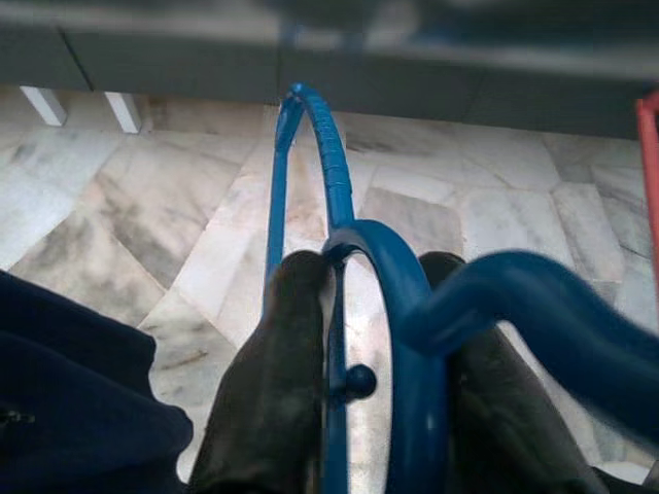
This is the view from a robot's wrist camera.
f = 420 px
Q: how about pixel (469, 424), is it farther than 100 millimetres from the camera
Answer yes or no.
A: no
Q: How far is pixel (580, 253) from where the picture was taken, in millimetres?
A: Its depth is about 976 millimetres.
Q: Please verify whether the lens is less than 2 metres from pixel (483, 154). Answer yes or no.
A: yes
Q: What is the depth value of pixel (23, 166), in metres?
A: It's 0.966 metres away.
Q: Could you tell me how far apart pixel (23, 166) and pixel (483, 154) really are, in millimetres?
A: It's about 1117 millimetres.
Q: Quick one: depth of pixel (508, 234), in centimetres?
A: It's roughly 97.8 centimetres from the lens.
